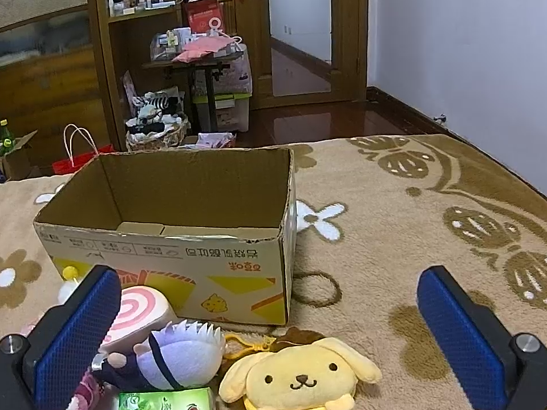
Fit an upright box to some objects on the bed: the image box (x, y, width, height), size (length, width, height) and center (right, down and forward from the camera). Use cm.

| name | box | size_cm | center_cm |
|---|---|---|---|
| purple hair plush doll | [93, 320, 131, 72] | [11.0, 3.4, 6.7] | [-8.6, 13.7, 24.7] |

